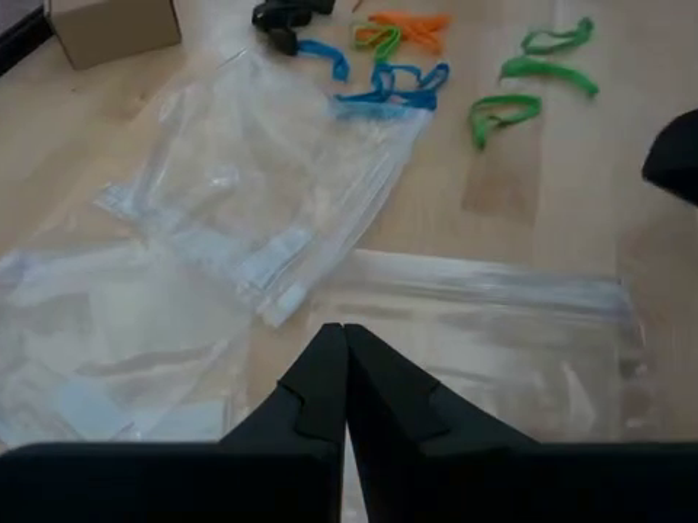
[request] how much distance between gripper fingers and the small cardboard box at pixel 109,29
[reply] about 16.6 inches
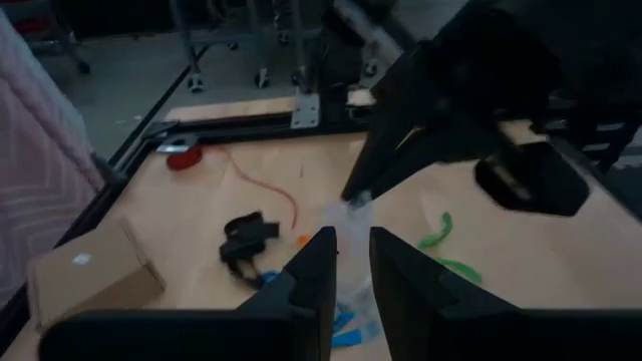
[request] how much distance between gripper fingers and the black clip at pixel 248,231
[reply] about 12.4 inches
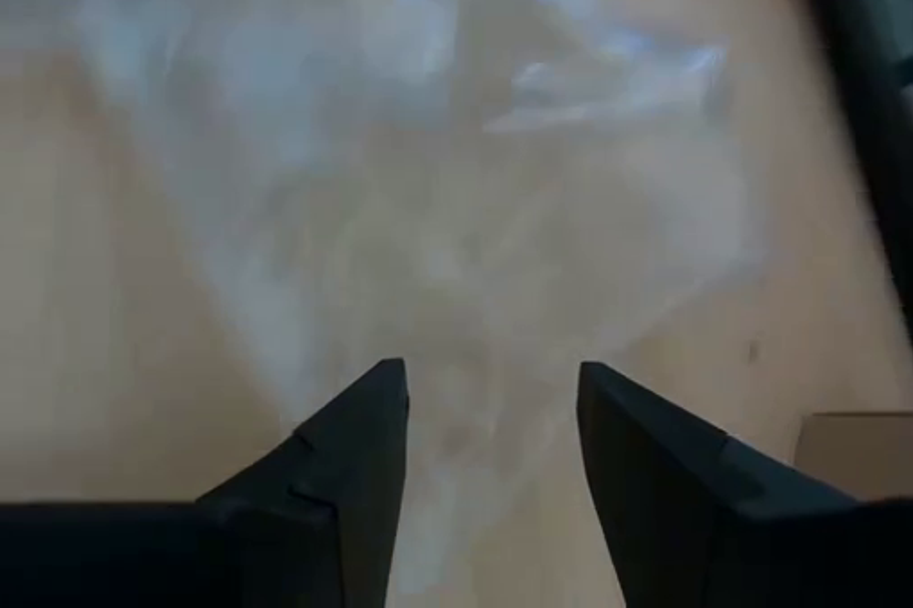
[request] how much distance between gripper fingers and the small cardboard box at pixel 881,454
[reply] about 5.9 inches
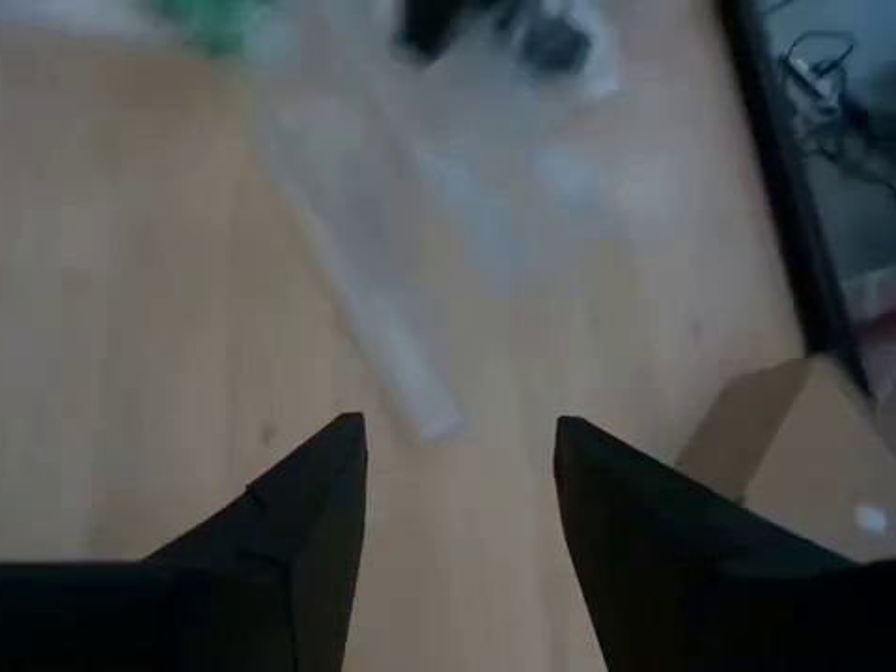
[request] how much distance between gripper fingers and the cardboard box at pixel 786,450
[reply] about 8.9 inches
